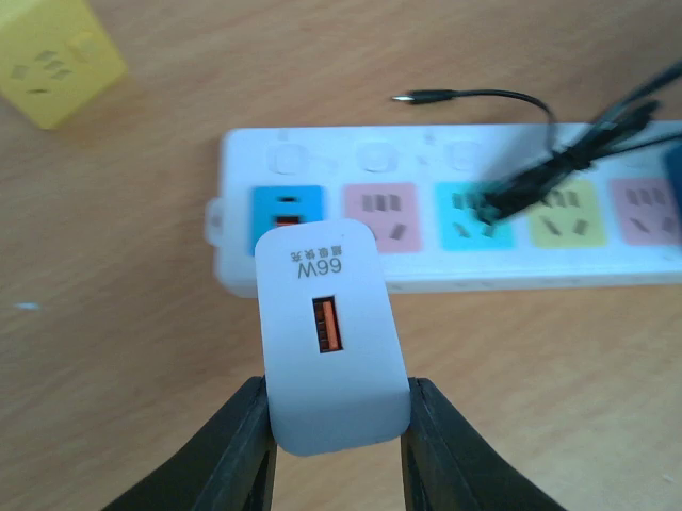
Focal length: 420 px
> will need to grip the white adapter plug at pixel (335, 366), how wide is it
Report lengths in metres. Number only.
0.028
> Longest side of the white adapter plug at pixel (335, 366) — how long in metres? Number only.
0.049
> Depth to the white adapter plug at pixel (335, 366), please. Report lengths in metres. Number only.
0.085
